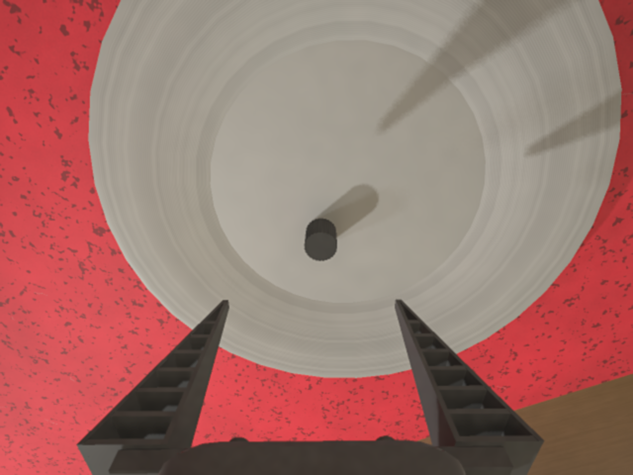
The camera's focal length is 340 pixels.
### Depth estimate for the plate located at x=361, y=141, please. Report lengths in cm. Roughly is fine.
roughly 17 cm

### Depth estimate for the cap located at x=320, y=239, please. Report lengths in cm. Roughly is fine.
roughly 18 cm

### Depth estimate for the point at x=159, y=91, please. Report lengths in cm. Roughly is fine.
roughly 16 cm

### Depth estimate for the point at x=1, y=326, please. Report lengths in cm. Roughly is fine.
roughly 24 cm

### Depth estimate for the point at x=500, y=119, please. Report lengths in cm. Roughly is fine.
roughly 16 cm

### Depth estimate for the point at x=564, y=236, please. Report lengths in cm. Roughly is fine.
roughly 18 cm

